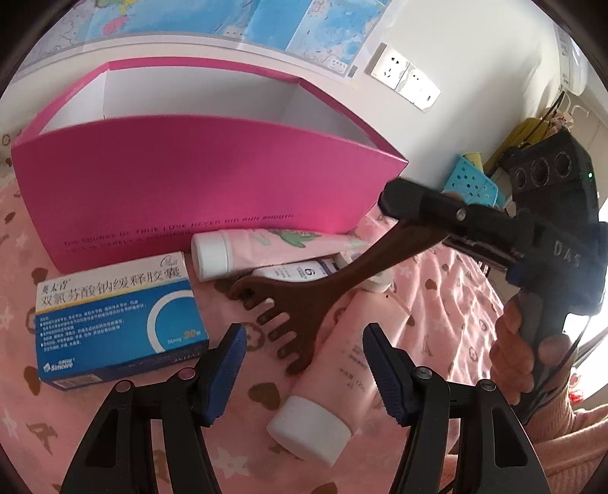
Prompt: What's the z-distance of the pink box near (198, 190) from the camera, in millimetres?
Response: The depth is 117 millimetres.

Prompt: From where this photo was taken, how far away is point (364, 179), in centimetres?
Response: About 18.0 centimetres from the camera.

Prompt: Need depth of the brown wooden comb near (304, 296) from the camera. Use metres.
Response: Maybe 0.131 metres.

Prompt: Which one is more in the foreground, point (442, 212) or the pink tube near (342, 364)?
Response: The nearer one is point (442, 212).

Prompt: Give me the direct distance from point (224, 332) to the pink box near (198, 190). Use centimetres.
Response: Roughly 8.6 centimetres.

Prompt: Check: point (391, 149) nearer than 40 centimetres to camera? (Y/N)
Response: Y.

